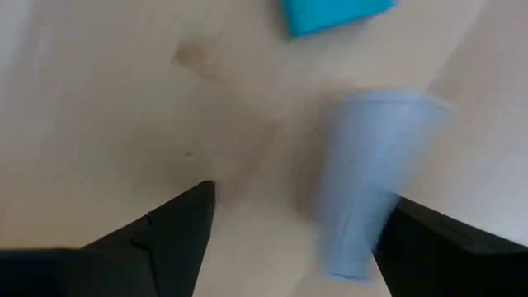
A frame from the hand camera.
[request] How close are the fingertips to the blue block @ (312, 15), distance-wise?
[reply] Measured at the fingertips, my distance to the blue block @ (312, 15) is 6.5 cm.
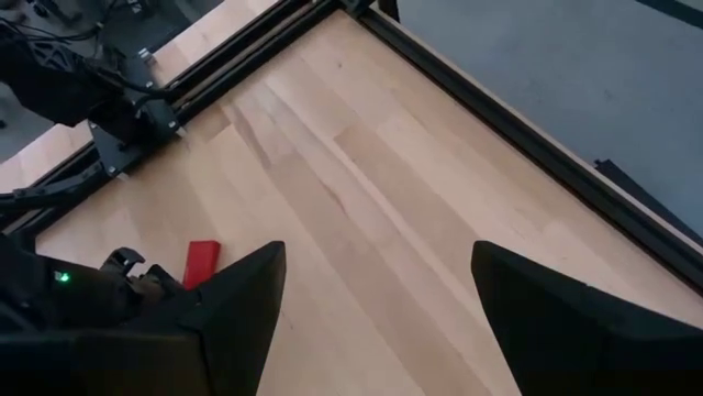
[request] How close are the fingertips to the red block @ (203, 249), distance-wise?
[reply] Measured at the fingertips, my distance to the red block @ (203, 249) is 36.9 cm.
